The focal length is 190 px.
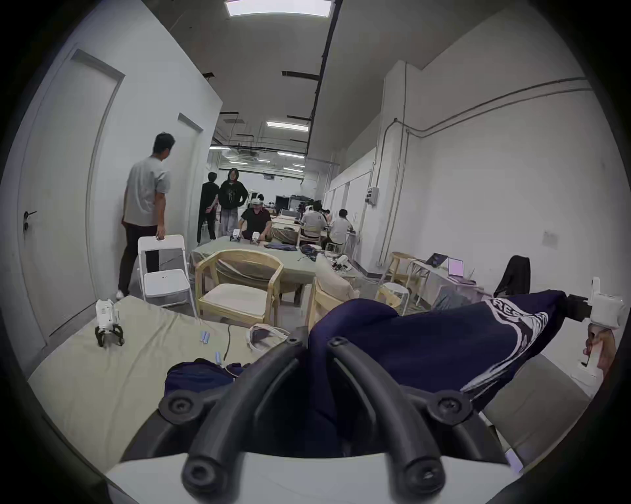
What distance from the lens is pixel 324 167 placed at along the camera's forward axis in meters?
6.905

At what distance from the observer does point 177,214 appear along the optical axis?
2515 millimetres

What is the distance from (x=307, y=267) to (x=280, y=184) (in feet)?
18.311

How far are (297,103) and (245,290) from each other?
6.720m

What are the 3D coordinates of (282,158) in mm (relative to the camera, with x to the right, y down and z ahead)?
(-1305, -3711, 6690)

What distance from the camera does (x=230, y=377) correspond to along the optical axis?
50.7 cm

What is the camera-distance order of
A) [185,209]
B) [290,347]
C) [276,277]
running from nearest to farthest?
[290,347]
[276,277]
[185,209]

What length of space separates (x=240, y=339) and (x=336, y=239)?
3702 mm

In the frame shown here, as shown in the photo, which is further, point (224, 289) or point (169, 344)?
point (224, 289)

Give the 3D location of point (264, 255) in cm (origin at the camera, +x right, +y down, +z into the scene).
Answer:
(-39.9, 2.3, 143.1)

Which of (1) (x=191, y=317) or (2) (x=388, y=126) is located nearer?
(1) (x=191, y=317)

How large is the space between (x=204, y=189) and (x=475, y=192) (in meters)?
4.785

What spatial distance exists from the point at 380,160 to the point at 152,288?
4517mm

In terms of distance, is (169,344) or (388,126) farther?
(388,126)

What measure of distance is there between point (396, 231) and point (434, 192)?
1103 millimetres

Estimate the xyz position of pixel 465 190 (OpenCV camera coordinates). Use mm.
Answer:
(2174, -910, 2037)

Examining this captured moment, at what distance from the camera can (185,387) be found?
39.8 cm

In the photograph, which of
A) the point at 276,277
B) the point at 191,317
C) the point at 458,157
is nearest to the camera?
the point at 191,317

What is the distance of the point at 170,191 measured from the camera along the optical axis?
7.110ft

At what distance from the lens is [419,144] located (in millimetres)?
3081

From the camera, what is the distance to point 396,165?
3.289 m

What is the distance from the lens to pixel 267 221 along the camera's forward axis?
3215 millimetres

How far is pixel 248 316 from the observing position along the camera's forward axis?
1060 mm
